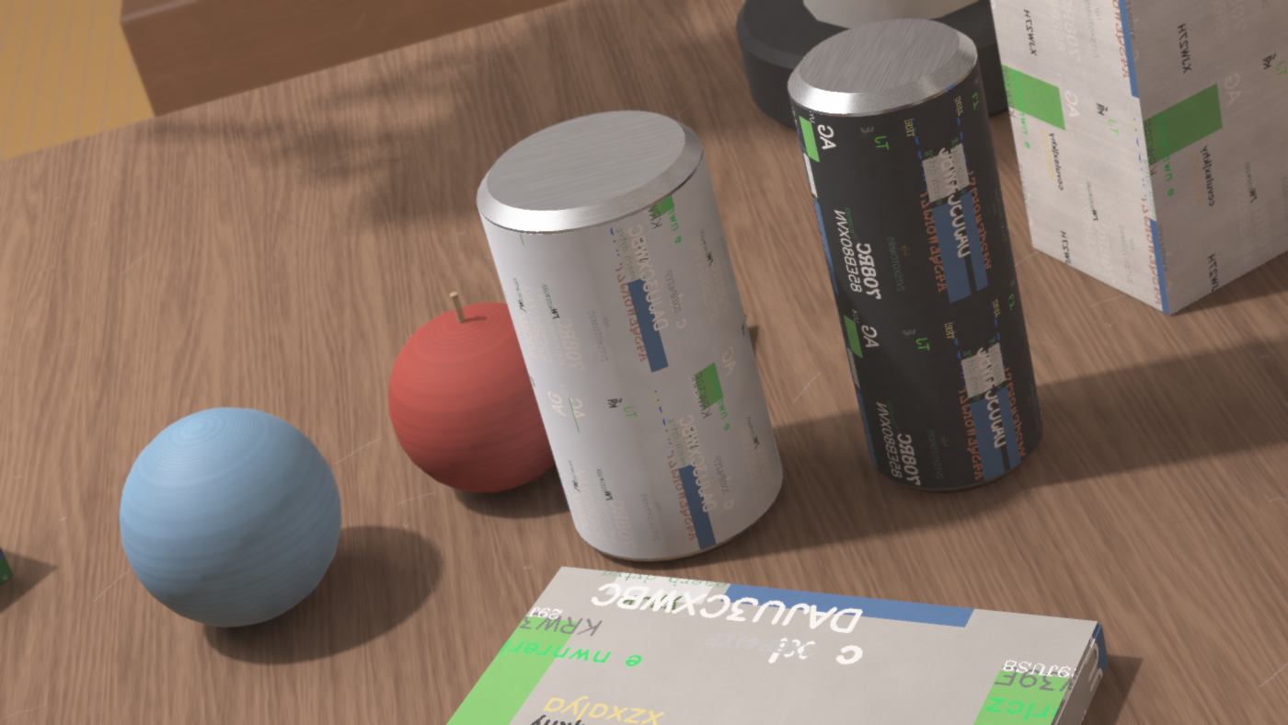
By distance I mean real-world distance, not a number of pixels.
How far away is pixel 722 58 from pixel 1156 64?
1.043ft

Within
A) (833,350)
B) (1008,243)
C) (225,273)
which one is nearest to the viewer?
(1008,243)

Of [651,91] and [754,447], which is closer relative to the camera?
[754,447]

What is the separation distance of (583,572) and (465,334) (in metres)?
0.093

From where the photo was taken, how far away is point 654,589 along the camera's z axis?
0.686m

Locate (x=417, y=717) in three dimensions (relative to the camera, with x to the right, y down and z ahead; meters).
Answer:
(-0.064, 0.101, 0.684)

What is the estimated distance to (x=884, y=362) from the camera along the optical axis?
0.693 meters

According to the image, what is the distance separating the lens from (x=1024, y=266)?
0.817 metres

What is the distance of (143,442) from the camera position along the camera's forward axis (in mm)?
856

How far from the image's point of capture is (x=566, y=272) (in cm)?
66.4

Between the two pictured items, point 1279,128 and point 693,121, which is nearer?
point 1279,128

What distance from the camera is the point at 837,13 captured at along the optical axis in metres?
0.930

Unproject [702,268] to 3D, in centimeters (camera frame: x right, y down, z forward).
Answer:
(1.6, -2.7, 67.7)

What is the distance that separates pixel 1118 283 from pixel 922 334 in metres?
0.131

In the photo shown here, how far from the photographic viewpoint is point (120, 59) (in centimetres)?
310.2

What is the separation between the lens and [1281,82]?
757 mm

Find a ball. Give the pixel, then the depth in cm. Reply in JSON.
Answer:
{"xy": [230, 517], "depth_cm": 70.1}

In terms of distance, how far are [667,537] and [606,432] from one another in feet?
0.130
